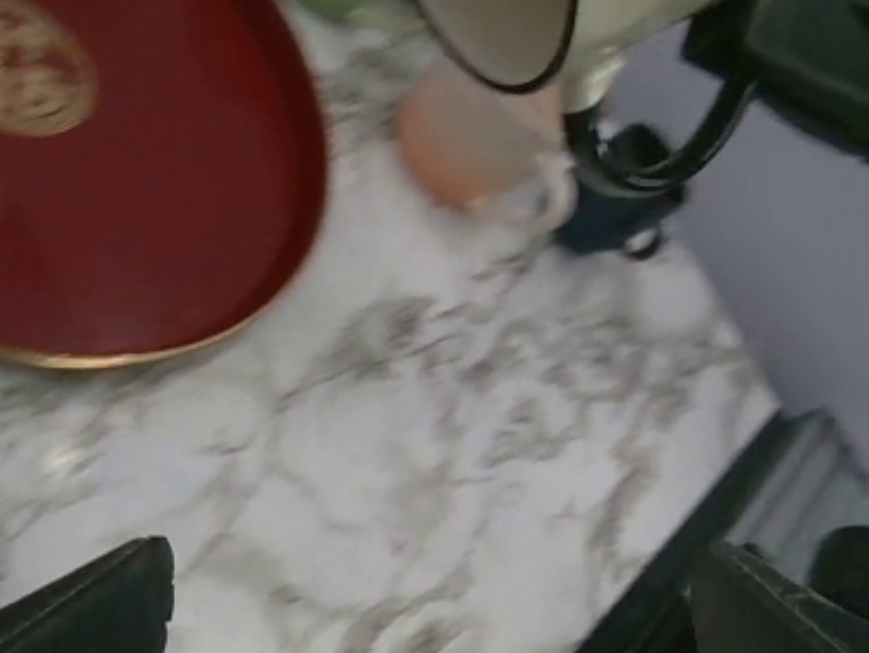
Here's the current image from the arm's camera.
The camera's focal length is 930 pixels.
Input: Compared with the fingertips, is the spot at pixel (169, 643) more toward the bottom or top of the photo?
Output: Bottom
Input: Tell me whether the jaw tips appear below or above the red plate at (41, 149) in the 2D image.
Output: Below
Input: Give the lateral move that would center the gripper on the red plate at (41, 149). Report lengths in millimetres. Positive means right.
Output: -177
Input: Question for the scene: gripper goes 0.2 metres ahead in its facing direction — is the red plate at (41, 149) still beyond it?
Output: Yep
